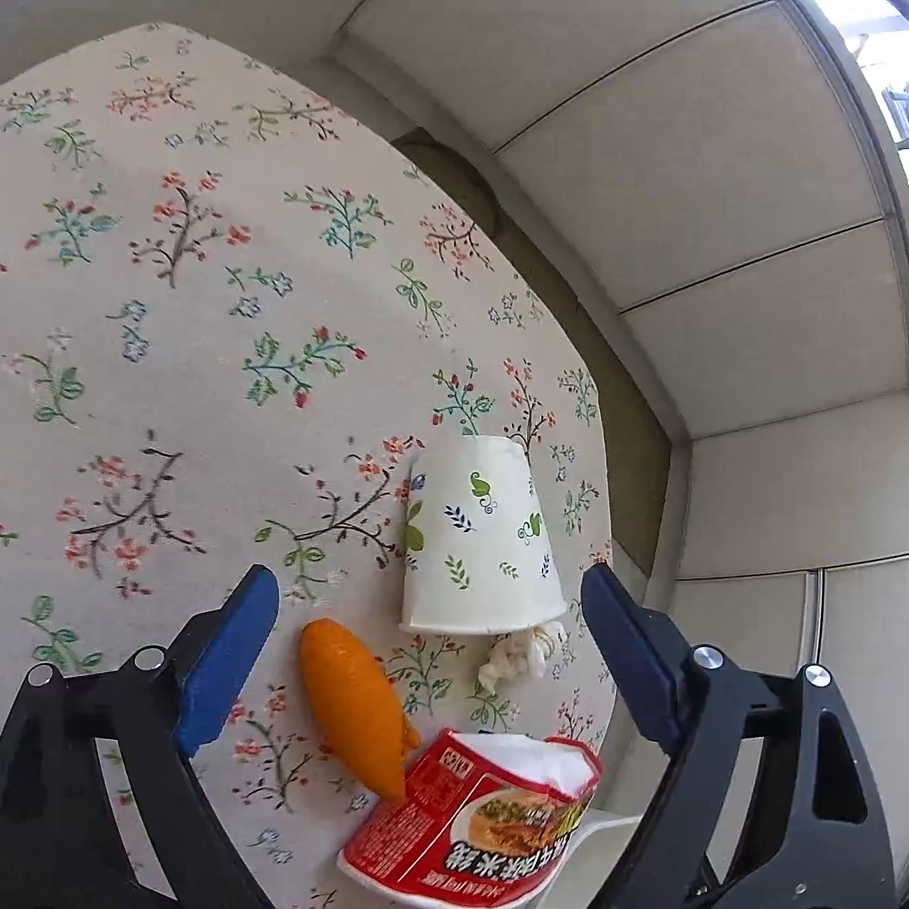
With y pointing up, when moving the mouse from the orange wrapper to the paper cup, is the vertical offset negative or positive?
Positive
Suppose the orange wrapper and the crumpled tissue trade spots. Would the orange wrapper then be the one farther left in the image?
No
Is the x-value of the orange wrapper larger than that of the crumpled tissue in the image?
No
